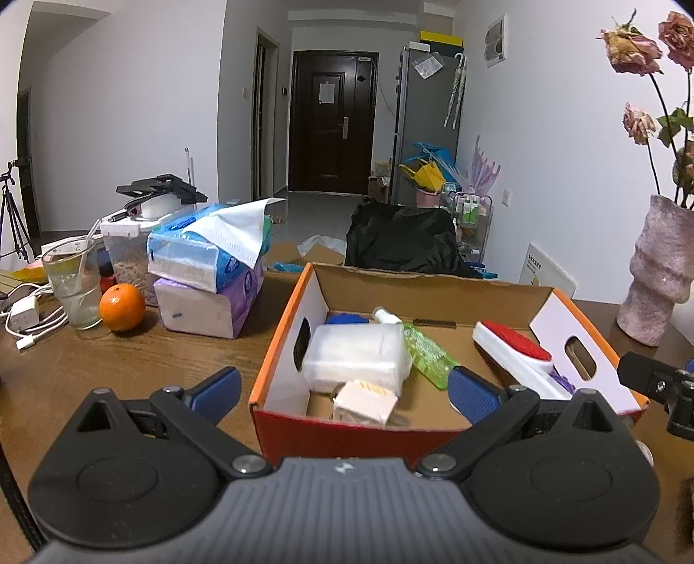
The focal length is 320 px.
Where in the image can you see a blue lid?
(345, 319)

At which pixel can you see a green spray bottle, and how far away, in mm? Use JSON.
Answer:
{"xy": [423, 347], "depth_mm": 310}

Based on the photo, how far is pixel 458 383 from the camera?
126 mm

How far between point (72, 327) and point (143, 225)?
185 mm

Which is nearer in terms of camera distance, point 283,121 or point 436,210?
point 436,210

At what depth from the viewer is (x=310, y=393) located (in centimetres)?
28.0

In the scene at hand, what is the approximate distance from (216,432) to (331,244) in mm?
2269

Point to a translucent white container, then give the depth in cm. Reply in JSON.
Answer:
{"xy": [355, 358], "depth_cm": 26.4}

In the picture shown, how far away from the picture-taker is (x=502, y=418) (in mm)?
76

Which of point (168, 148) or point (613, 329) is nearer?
point (613, 329)

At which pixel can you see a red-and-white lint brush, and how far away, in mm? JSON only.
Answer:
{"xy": [512, 351], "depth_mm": 263}

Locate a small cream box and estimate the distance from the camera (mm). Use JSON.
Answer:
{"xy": [366, 401], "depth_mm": 231}

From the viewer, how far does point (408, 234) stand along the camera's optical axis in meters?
1.413

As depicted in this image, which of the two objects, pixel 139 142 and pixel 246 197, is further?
pixel 246 197

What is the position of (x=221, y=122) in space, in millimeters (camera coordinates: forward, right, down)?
(2216, -996, -1340)

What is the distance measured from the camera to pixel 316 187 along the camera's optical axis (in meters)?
4.472

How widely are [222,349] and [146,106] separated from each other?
109.76 inches

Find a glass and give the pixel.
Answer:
(73, 282)

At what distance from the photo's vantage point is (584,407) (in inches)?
3.07

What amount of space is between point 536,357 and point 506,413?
0.700ft

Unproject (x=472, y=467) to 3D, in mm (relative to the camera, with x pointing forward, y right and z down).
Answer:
(59, 28, 39)

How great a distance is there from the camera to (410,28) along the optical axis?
3.248 m

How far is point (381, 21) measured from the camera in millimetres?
3162
